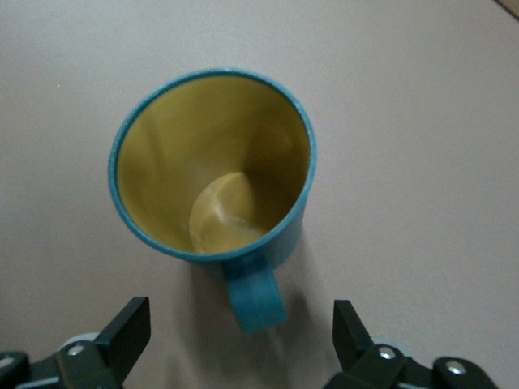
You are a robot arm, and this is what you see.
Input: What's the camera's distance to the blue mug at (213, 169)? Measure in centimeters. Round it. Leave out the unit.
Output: 21
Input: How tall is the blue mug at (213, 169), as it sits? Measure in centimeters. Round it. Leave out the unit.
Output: 10
